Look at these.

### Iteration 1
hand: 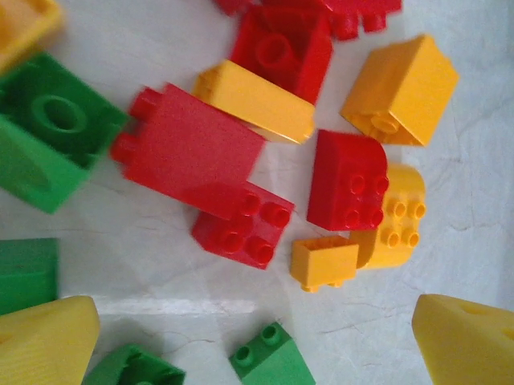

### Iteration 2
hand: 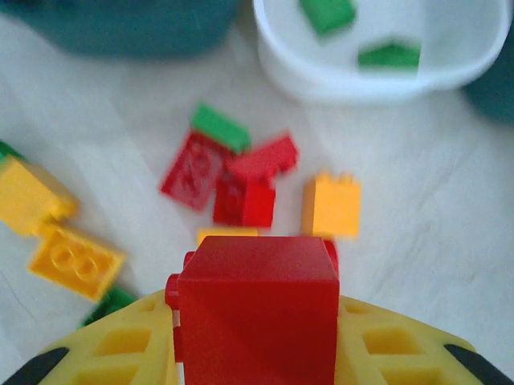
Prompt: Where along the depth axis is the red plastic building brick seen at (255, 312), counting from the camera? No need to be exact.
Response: 6 cm

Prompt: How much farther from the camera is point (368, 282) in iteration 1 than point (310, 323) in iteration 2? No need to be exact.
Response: 13 cm

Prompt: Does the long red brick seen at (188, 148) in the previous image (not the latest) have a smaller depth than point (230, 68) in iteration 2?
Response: yep

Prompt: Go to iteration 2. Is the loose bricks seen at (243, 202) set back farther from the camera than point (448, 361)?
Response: yep

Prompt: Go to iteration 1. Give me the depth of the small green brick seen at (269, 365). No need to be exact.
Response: 15 cm

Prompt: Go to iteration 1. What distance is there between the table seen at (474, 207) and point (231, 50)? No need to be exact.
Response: 21 cm

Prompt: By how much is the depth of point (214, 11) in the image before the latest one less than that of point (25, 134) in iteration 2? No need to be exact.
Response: 10 cm

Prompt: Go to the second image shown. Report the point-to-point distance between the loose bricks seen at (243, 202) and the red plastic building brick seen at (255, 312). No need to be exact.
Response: 14 cm

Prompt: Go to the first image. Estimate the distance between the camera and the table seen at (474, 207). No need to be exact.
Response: 23 cm

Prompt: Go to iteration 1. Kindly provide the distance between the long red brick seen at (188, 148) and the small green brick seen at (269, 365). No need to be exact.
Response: 11 cm

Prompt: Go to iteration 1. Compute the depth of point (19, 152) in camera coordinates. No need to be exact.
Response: 8 cm

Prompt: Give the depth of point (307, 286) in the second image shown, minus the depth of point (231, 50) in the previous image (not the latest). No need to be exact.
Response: -7 cm

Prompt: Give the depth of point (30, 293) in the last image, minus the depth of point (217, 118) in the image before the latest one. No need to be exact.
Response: 11 cm

